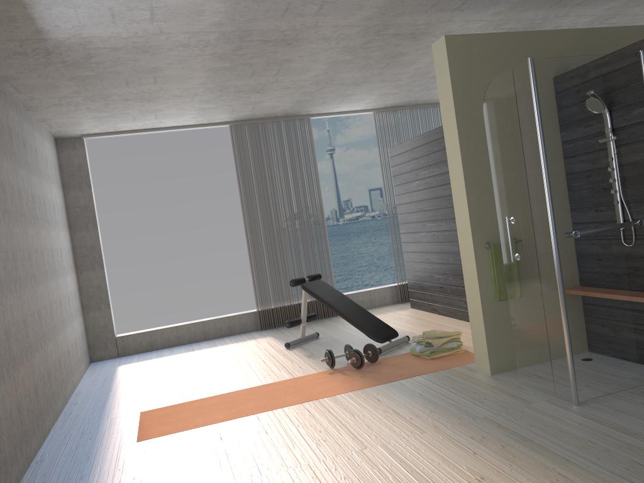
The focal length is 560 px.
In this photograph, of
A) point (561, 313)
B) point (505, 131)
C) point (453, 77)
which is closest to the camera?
point (561, 313)

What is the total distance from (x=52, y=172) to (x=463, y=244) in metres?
4.60

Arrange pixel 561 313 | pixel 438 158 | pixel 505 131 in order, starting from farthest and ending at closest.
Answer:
1. pixel 438 158
2. pixel 505 131
3. pixel 561 313

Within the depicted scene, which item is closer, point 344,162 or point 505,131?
point 505,131

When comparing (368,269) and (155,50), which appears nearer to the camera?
(155,50)

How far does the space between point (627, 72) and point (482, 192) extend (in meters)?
1.19

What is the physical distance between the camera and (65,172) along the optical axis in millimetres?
6784

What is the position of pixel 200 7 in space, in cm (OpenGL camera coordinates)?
(-78, 149, -355)

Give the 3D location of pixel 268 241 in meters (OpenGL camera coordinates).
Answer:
(-0.71, 0.00, -7.40)

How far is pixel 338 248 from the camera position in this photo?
3758 cm

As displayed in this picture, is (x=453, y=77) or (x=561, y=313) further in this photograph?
(x=453, y=77)

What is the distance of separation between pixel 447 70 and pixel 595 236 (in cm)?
159

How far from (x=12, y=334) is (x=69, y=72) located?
6.84ft

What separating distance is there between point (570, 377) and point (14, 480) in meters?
3.34

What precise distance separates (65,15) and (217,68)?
1.65m

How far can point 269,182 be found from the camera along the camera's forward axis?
24.3 feet

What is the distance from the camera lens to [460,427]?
3244 mm

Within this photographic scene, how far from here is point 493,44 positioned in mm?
4151

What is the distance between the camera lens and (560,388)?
343cm

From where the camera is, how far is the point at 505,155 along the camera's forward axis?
360cm

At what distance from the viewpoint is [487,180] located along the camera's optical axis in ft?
13.5

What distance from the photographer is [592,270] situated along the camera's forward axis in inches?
132

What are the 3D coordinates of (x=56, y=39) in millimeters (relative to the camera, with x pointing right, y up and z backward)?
(-1781, 1351, -3738)
